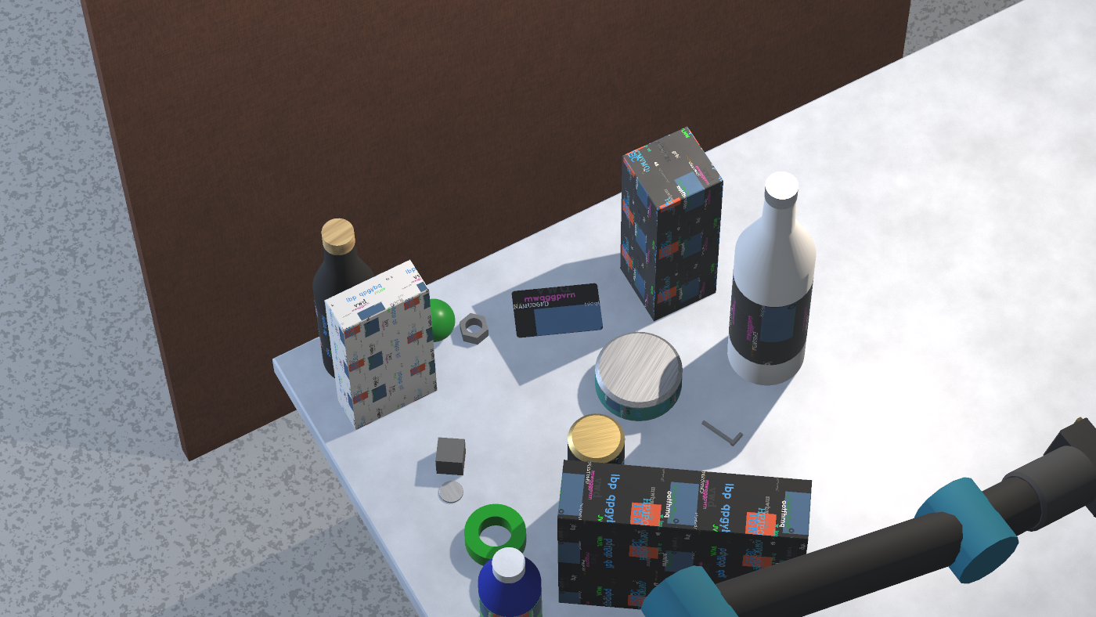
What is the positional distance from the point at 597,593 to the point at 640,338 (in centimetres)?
27.5

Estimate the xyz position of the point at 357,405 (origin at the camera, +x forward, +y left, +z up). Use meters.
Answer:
(3.093, 0.183, -0.094)

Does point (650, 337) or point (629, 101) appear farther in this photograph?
point (629, 101)

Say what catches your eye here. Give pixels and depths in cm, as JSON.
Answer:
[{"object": "box", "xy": [670, 528], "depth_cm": 287.8}, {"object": "bottle", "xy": [772, 289], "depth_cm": 299.5}]

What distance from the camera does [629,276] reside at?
3.202 meters

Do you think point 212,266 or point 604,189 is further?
point 604,189

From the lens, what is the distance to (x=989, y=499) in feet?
9.202

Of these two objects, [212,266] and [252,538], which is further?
[252,538]

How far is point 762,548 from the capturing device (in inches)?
113.93

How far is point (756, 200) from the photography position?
10.699 ft

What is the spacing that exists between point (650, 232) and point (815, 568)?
48.7 centimetres

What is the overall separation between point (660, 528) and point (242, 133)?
854mm

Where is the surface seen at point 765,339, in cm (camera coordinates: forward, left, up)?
(307.5, -20.7, -3.0)

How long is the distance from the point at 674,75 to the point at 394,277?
3.176 feet

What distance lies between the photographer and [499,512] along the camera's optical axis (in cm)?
306.1

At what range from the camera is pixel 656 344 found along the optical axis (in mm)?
3135

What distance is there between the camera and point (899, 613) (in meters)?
3.024

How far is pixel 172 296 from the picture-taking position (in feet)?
12.116
